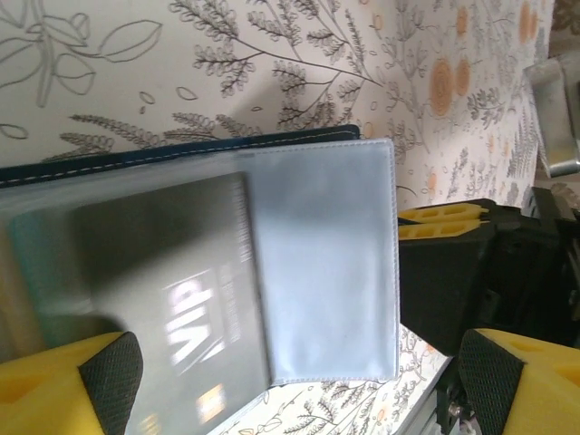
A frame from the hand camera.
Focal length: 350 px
measured depth of pixel (117, 156) = 99 mm
distance from camera to pixel (271, 159) = 122 mm
pixel (309, 381) / pixel (117, 156) distance = 110 mm
